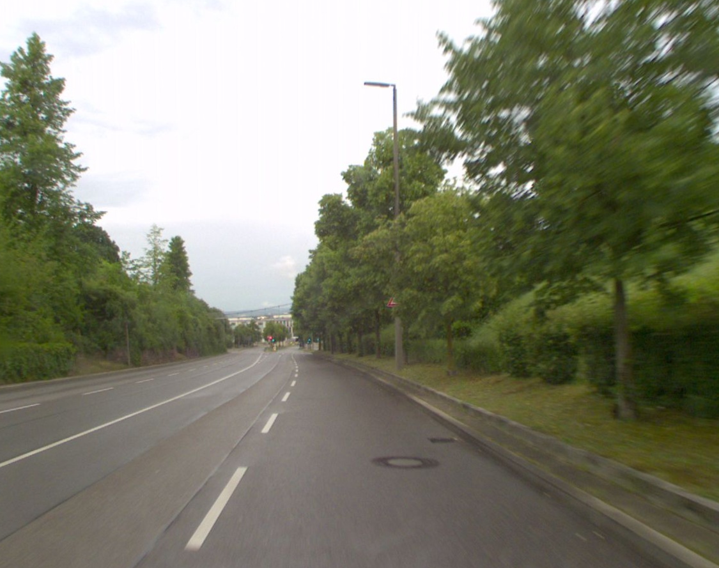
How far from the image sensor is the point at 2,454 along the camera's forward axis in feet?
27.0

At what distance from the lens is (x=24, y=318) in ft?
80.3

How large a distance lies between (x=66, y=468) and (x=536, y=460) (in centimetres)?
569

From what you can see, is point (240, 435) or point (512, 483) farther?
point (240, 435)

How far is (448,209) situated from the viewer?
685 inches

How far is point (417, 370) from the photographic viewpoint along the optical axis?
2256 cm

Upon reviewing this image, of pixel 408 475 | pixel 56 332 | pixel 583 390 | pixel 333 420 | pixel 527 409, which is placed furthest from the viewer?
pixel 56 332

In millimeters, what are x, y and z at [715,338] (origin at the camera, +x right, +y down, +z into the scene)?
(3859, 632, 7137)

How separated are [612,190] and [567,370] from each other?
6.85 metres

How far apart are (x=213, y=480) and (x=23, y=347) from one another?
19883 millimetres

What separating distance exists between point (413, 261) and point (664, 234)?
388 inches

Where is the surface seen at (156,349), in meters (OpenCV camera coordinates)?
(-15.29, 4.89, 44.93)

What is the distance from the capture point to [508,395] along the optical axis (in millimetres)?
12168

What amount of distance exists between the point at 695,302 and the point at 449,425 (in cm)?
458

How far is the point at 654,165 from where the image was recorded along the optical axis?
6222 millimetres

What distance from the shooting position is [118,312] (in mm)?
37884

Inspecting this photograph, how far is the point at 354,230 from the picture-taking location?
2916cm

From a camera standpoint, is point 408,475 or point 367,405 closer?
point 408,475

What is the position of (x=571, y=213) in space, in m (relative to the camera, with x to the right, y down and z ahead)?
(2.06, -0.66, 6.44)

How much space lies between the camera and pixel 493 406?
36.4 feet

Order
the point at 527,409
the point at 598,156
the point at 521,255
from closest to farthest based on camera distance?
the point at 598,156
the point at 521,255
the point at 527,409

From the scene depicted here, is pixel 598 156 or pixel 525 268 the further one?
pixel 525 268

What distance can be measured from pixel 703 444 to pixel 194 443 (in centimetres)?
668
